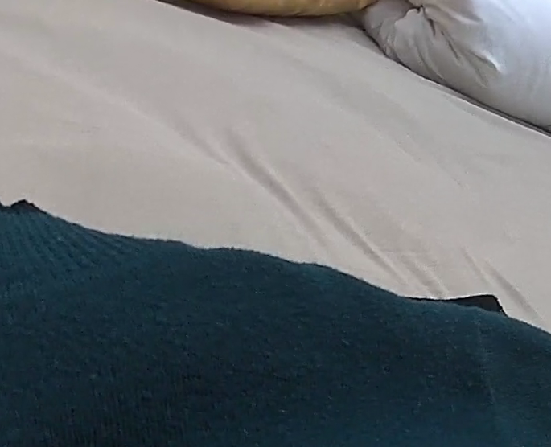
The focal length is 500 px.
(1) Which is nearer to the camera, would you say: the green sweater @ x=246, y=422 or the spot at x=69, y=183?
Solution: The green sweater @ x=246, y=422 is closer.
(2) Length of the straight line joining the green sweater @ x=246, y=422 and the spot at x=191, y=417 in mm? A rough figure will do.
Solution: The distance is about 14 millimetres.
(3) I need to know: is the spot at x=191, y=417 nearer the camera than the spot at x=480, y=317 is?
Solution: Yes
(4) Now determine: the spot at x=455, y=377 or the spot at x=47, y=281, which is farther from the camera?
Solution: The spot at x=455, y=377 is more distant.
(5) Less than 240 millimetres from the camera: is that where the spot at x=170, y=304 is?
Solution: Yes
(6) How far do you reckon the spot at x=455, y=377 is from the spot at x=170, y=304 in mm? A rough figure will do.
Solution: roughly 98 millimetres
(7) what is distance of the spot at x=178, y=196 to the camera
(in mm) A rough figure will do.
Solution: Estimated at 219 millimetres.
